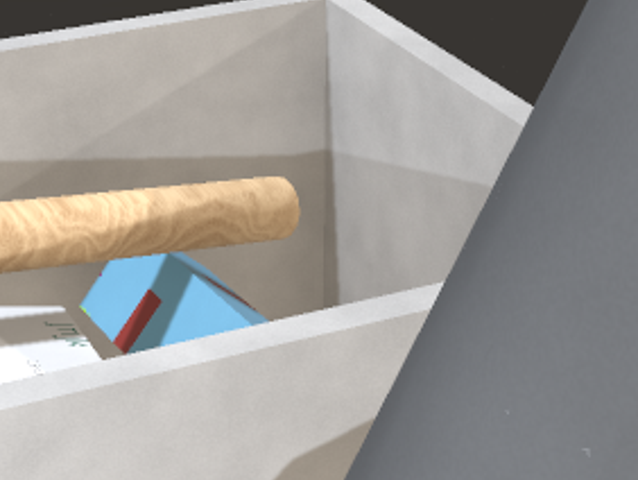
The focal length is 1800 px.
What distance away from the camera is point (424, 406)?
253mm

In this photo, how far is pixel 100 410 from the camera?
0.46 metres

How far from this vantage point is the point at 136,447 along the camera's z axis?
47.3 cm

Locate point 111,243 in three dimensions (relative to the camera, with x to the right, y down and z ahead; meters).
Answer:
(-0.075, 0.001, 0.647)

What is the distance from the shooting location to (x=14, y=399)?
454 millimetres

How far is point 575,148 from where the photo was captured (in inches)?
9.15

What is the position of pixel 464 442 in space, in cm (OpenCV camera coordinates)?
(2.0, 2.7, 24.3)

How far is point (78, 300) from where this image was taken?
2.423ft

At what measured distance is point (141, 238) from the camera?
0.66m

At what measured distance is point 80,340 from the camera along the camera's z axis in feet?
2.09

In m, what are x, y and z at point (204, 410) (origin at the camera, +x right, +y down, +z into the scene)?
(-0.030, 0.045, 0.478)

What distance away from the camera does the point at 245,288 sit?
0.77 metres
